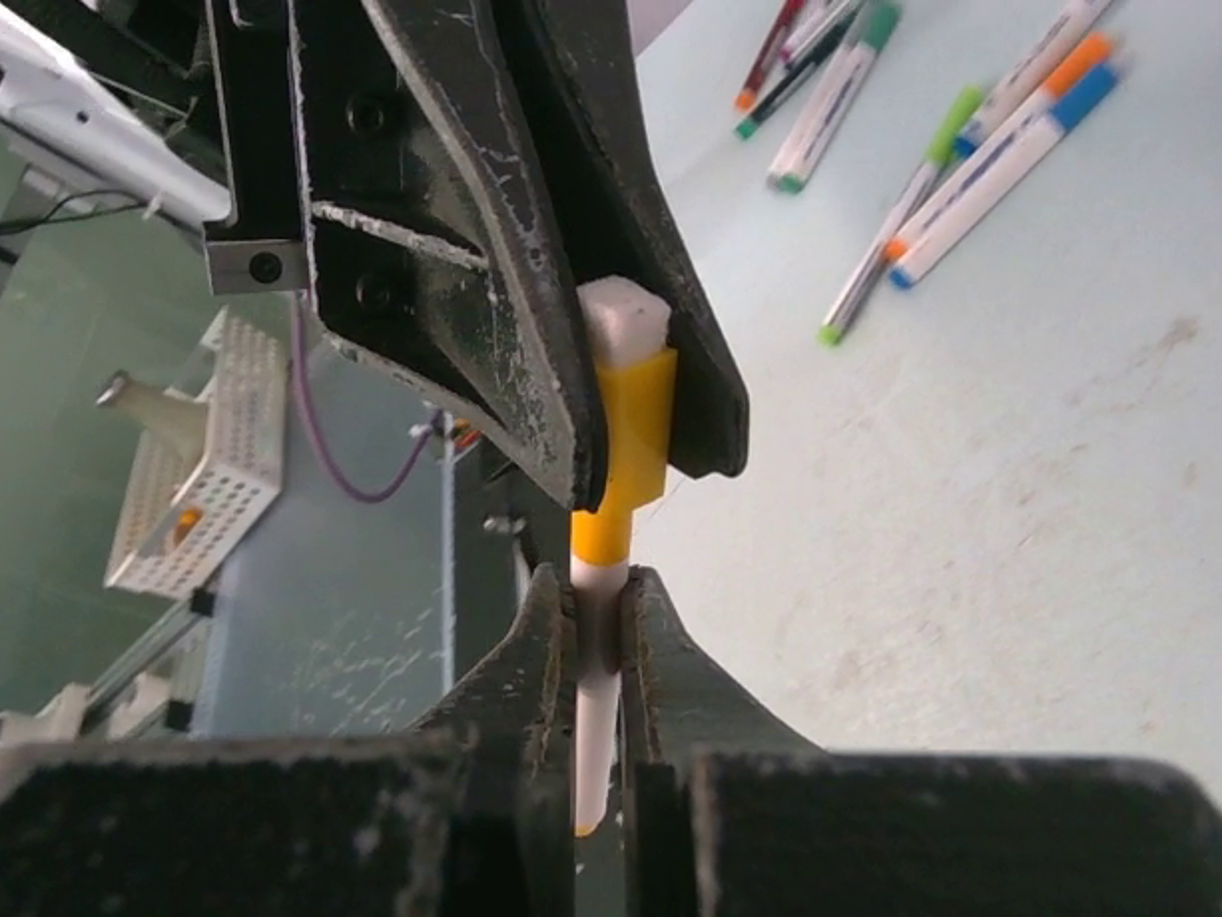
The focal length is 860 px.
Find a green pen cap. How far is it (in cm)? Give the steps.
Location: (969, 98)
Edge pixels: (934, 162), (975, 87)
Span in pixels = √((975 − 934)² + (162 − 87)²) = 85 px
True span ≈ 4.2 cm
Depth = focal length × true span / span in pixels = 860 × 4.2 / 85 = 42.5 cm
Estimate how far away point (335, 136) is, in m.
0.142
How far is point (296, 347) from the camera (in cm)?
98.9
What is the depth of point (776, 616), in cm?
37.9
